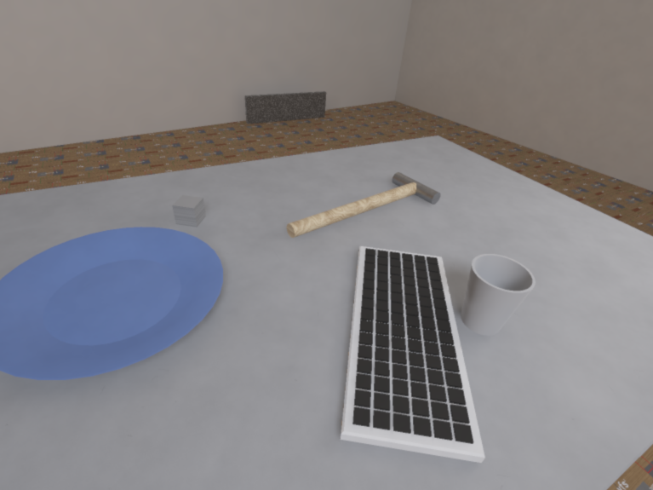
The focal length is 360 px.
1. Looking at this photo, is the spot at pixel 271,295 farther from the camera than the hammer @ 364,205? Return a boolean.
False
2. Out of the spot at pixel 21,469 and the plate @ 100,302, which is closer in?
The spot at pixel 21,469
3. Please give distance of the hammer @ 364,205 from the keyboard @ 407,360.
0.336 m
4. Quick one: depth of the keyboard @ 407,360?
0.397 m
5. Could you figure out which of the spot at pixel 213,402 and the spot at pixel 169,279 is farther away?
The spot at pixel 169,279
